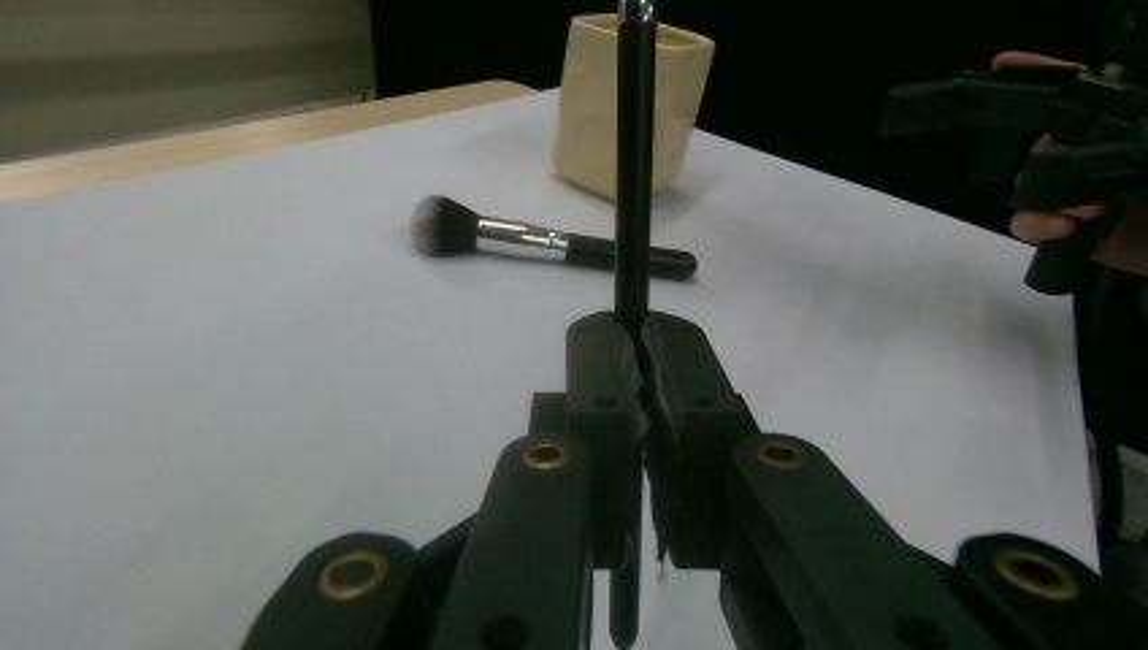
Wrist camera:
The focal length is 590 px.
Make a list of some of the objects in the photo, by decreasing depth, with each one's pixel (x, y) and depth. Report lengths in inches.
cream colored cup: [586, 136], 15.8 in
fluffy black makeup brush: [442, 226], 12.5 in

